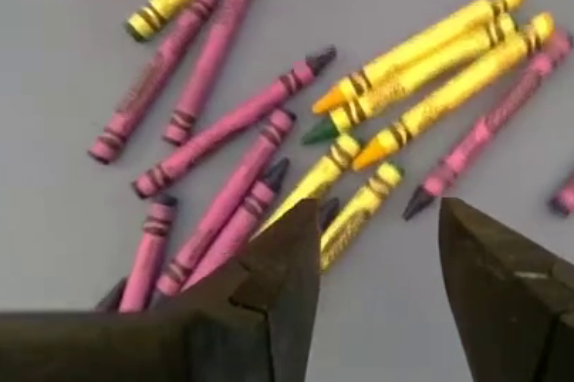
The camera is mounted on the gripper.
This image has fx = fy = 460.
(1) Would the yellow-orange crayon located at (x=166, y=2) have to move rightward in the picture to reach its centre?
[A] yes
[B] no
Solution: A
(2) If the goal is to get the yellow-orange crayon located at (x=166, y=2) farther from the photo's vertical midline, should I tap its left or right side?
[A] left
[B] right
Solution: B
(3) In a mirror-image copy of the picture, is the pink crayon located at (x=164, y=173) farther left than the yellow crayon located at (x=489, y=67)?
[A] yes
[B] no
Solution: B
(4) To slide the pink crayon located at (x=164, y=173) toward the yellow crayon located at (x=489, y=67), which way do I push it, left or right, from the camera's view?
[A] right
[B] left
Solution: A
